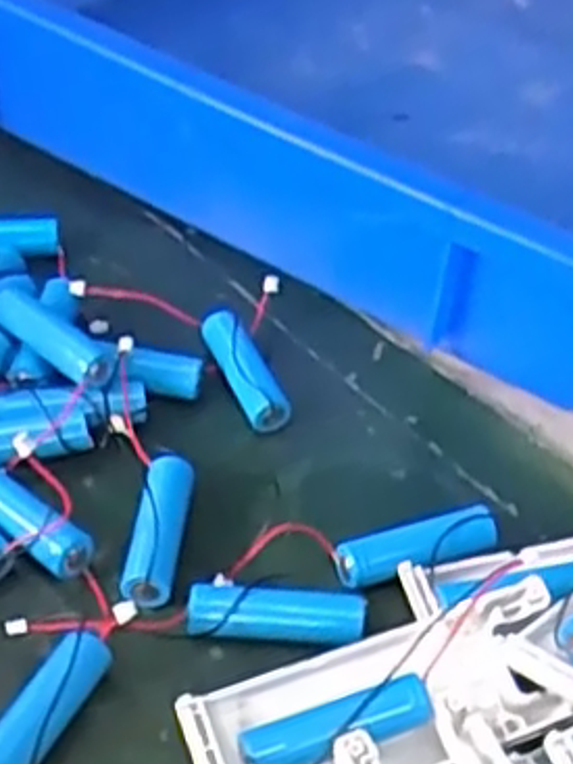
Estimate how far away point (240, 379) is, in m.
0.40
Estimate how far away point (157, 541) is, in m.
0.35
